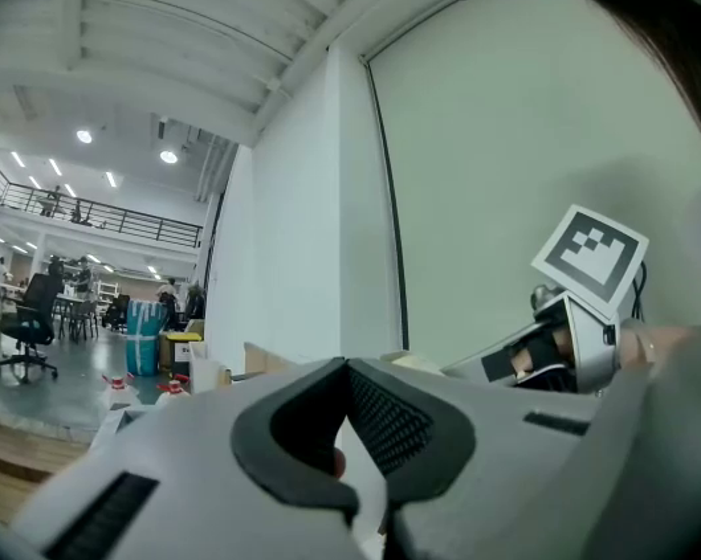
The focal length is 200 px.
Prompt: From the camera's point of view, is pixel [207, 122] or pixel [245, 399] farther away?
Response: The more distant is pixel [207, 122].

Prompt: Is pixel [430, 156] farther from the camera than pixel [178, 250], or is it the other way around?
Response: Pixel [178, 250], I'd say.

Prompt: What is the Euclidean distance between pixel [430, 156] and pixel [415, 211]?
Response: 200 millimeters

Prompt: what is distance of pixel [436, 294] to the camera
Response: 523 millimeters.

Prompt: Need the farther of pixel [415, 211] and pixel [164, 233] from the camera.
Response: I think pixel [164, 233].

